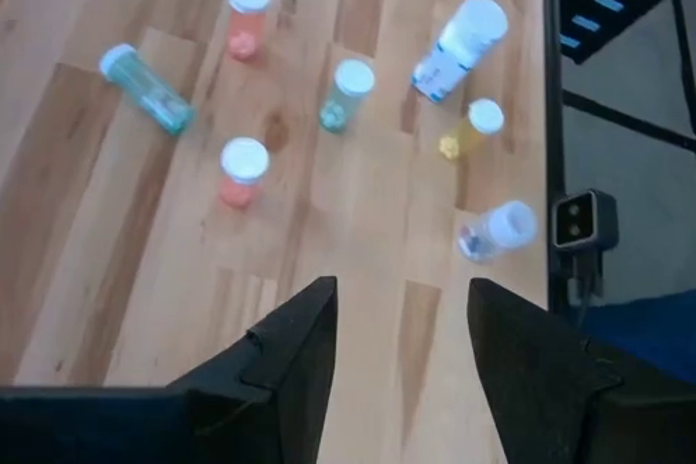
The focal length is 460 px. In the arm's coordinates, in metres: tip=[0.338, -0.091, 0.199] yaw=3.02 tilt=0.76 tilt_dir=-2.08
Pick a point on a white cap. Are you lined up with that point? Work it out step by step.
White cap: pixel (244, 154)
Where the gripper would land if it went straight down: (275, 354)
Offset right in the picture ~ -0.037 m
Offset up in the picture ~ 0.109 m
Picture right, in the arm's axes = (cos(yaw), sin(yaw)) = (cos(3.02), sin(3.02)) = (-0.993, 0.121)
Picture up, in the arm's axes = (-sin(yaw), cos(yaw)) = (-0.121, -0.993)
Move = offset right * picture right + offset up * picture up = -0.037 * (-0.993, 0.121) + 0.109 * (-0.121, -0.993) = (0.024, -0.113) m
Goal = tip + move = (0.338, -0.091) + (0.024, -0.113) = (0.362, -0.204) m
Distance to move = sqrt(0.024**2 + (-0.113)**2) = 0.116 m
Lined up (within 0.02 m)? 0.116 >= 0.02, so no
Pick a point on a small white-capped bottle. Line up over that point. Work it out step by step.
Small white-capped bottle: pixel (502, 232)
Where the gripper would land if it went straight down: (275, 354)
Offset right in the picture ~ 0.146 m
Offset up in the picture ~ 0.084 m
Picture right, in the arm's axes = (cos(yaw), sin(yaw)) = (cos(3.02), sin(3.02)) = (-0.993, 0.121)
Picture up, in the arm's axes = (-sin(yaw), cos(yaw)) = (-0.121, -0.993)
Move = offset right * picture right + offset up * picture up = 0.146 * (-0.993, 0.121) + 0.084 * (-0.121, -0.993) = (-0.155, -0.066) m
Goal = tip + move = (0.338, -0.091) + (-0.155, -0.066) = (0.183, -0.157) m
Distance to move = sqrt((-0.155)**2 + (-0.066)**2) = 0.168 m
Lined up before moving (within 0.02 m)? 0.168 >= 0.02, so no
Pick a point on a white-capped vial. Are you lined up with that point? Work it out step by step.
White-capped vial: pixel (353, 79)
Where the gripper would land if it went straight down: (275, 354)
Offset right in the picture ~ 0.030 m
Offset up in the picture ~ 0.180 m
Picture right, in the arm's axes = (cos(yaw), sin(yaw)) = (cos(3.02), sin(3.02)) = (-0.993, 0.121)
Picture up, in the arm's axes = (-sin(yaw), cos(yaw)) = (-0.121, -0.993)
Move = offset right * picture right + offset up * picture up = 0.030 * (-0.993, 0.121) + 0.180 * (-0.121, -0.993) = (-0.052, -0.175) m
Goal = tip + move = (0.338, -0.091) + (-0.052, -0.175) = (0.286, -0.266) m
Distance to move = sqrt((-0.052)**2 + (-0.175)**2) = 0.183 m
Lined up (within 0.02 m)? 0.183 >= 0.02, so no
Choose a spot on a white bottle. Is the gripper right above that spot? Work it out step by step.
White bottle: pixel (476, 27)
Where the gripper would land if it went straight down: (275, 354)
Offset right in the picture ~ 0.120 m
Offset up in the picture ~ 0.235 m
Picture right, in the arm's axes = (cos(yaw), sin(yaw)) = (cos(3.02), sin(3.02)) = (-0.993, 0.121)
Picture up, in the arm's axes = (-sin(yaw), cos(yaw)) = (-0.121, -0.993)
Move = offset right * picture right + offset up * picture up = 0.120 * (-0.993, 0.121) + 0.235 * (-0.121, -0.993) = (-0.148, -0.219) m
Goal = tip + move = (0.338, -0.091) + (-0.148, -0.219) = (0.190, -0.310) m
Distance to move = sqrt((-0.148)**2 + (-0.219)**2) = 0.264 m
Lined up (within 0.02 m)? 0.264 >= 0.02, so no
